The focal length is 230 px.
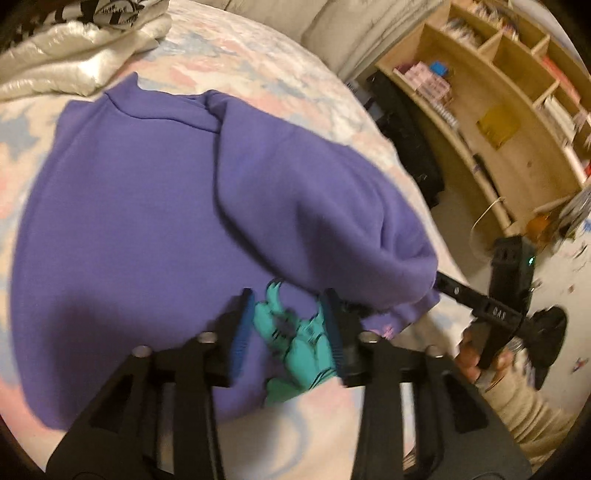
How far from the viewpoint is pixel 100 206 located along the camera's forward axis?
0.11m

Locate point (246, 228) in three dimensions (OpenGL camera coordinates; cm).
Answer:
(-3.0, 0.5, -15.5)

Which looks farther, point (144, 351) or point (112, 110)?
point (112, 110)

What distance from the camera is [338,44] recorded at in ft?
3.39

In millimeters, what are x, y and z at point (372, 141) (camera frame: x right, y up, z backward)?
(266, 306, -663)

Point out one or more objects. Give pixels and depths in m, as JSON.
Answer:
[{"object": "bed", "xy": [258, 62], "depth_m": 0.457}]

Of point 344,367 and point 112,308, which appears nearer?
point 344,367

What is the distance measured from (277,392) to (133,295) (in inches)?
4.11

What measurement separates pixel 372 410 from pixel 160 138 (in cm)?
22.0

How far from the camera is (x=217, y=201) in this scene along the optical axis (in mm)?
169

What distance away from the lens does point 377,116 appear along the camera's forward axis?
120.0 centimetres

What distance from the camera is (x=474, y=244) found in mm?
990

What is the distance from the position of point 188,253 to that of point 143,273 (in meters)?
0.03

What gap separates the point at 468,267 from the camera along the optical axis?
1.02 m

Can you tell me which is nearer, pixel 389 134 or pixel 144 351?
pixel 144 351

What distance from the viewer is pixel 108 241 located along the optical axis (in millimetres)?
110

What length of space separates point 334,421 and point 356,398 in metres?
0.04

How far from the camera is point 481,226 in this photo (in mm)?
921
